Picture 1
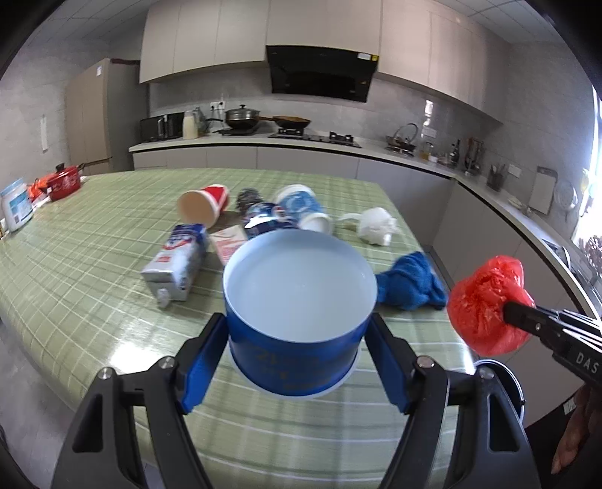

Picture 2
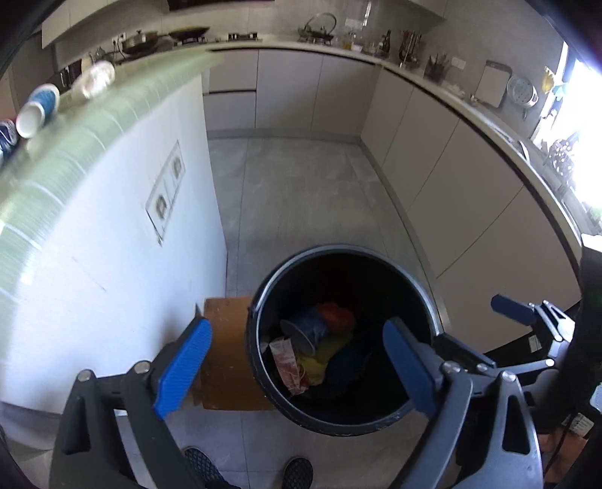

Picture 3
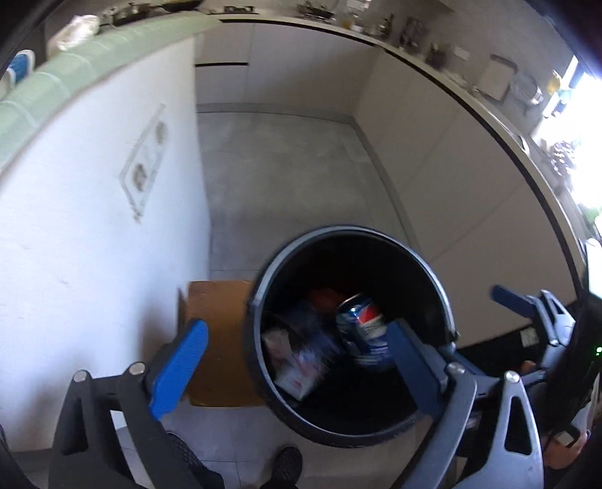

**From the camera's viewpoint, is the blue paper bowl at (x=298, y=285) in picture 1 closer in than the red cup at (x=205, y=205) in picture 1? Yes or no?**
yes

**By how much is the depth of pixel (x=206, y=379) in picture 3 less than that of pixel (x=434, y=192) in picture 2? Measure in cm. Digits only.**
61.2

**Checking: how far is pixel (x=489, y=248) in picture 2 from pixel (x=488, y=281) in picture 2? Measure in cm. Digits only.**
13.0

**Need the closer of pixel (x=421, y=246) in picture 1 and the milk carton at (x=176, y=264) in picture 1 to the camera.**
milk carton at (x=176, y=264) in picture 1

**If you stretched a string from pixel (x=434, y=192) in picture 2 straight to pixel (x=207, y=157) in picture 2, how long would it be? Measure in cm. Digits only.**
102.4

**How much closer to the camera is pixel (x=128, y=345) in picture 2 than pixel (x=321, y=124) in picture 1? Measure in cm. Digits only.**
169.3

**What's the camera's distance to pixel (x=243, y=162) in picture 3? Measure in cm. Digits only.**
121.3

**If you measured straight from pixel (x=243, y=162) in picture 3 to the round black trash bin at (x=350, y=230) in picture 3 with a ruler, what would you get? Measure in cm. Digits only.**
113.8

